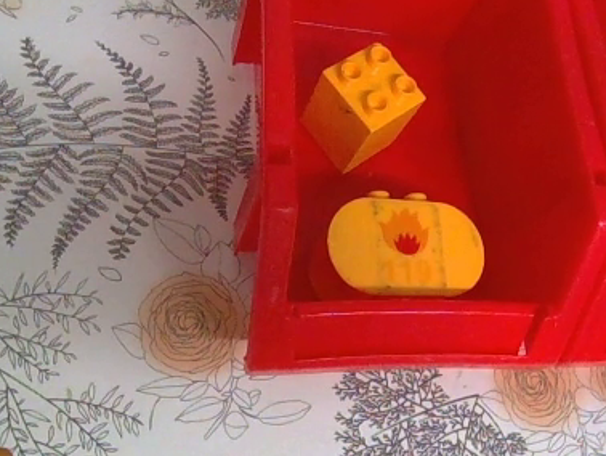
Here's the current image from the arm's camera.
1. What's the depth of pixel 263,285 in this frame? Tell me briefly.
It's about 19.3 cm away.
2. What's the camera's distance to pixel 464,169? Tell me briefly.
About 29.0 cm from the camera.
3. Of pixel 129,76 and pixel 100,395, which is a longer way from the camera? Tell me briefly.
I'd go with pixel 129,76.
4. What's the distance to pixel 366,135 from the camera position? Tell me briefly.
Maybe 24.5 cm.
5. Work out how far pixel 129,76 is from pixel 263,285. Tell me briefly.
Estimated: 13.2 cm.
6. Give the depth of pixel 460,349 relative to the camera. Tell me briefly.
Close to 22.5 cm.
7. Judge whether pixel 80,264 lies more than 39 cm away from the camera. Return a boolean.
false
